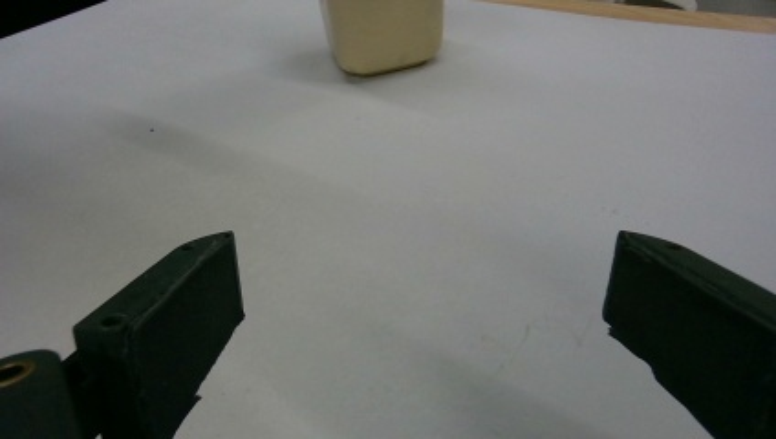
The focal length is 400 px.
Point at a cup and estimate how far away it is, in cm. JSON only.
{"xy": [385, 32], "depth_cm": 27.0}
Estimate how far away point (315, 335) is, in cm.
15.7
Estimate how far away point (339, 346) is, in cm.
15.3
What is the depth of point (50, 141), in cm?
27.7
